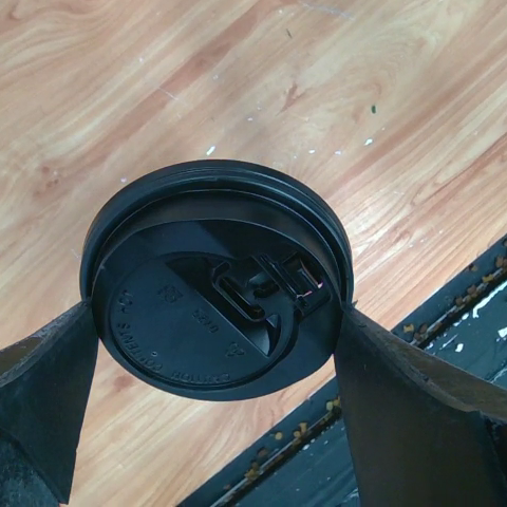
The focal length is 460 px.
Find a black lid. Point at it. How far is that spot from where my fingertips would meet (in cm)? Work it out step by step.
Where the fingertips would meet: pixel (217, 311), depth: about 14.9 cm
Black lid: pixel (218, 279), depth: about 13.1 cm
Ahead = object depth - fingertip depth = 13.1 - 14.9 = -1.8 cm
Right of the fingertips: about 0.0 cm
Down from the fingertips: about -1.1 cm
Distance = sqrt(ahead^2 + right^2 + down^2) = sqrt((-1.8)^2 + 0.0^2 + (-1.1)^2) = 2.1 cm
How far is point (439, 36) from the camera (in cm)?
35.4
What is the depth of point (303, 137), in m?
0.356
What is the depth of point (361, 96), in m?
0.356
